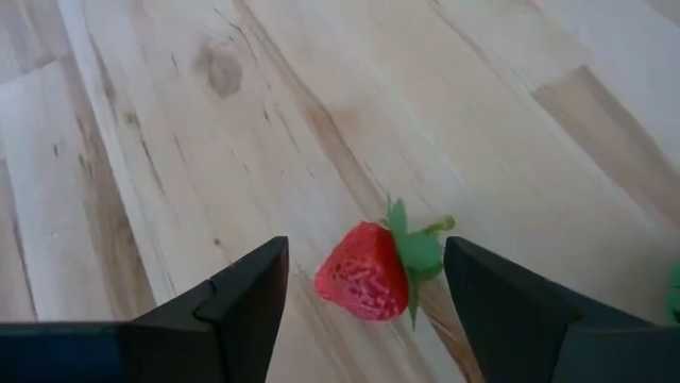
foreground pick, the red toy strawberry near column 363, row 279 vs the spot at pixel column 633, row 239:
the red toy strawberry near column 363, row 279
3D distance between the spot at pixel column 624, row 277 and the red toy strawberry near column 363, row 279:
98 millimeters
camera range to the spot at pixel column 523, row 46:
165 millimeters
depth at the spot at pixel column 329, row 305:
128 millimeters
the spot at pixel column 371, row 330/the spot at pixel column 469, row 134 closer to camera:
the spot at pixel column 371, row 330
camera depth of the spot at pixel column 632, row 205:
135 millimeters
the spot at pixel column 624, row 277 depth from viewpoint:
125 millimeters
